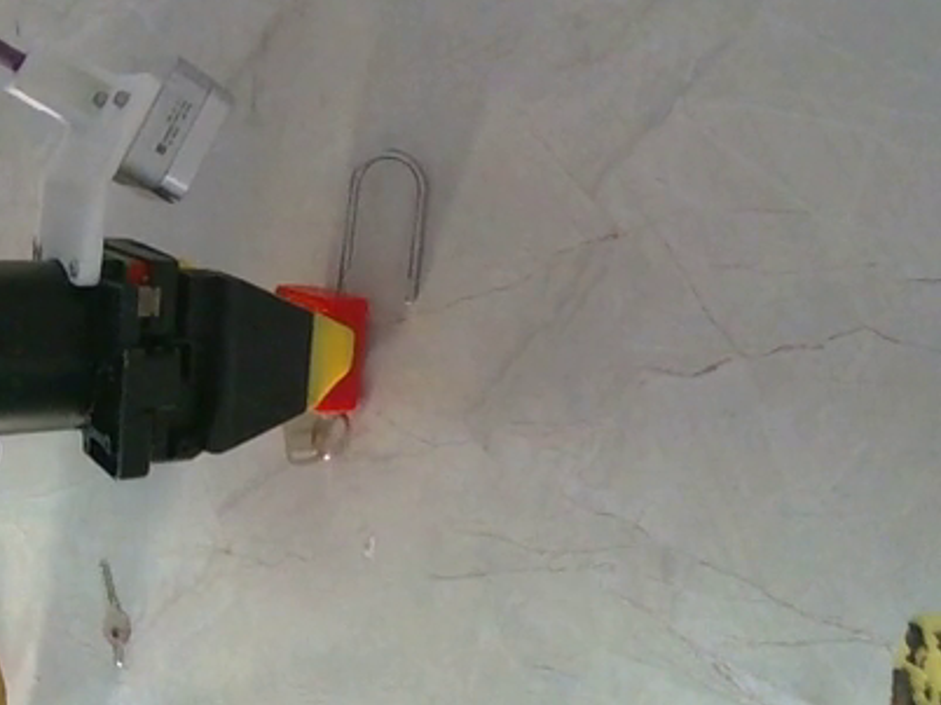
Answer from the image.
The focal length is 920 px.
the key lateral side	Left
